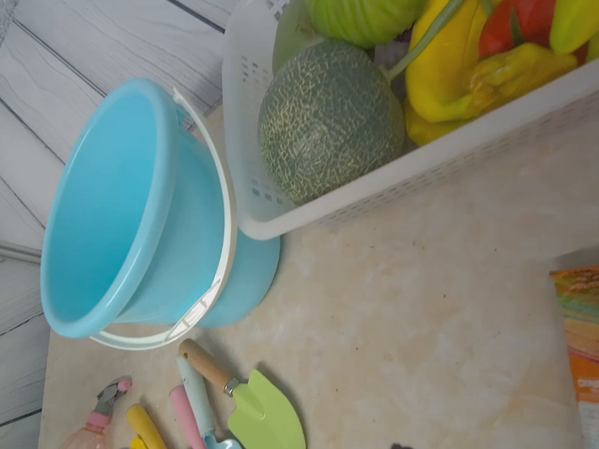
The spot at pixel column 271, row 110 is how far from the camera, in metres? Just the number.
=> 0.25
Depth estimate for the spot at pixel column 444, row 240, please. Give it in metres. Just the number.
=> 0.28
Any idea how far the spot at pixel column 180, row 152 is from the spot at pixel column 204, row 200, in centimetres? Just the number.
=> 4
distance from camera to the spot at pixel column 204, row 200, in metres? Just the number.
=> 0.26
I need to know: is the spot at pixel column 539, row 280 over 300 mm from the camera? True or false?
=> False.
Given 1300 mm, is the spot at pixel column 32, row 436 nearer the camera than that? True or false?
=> True.
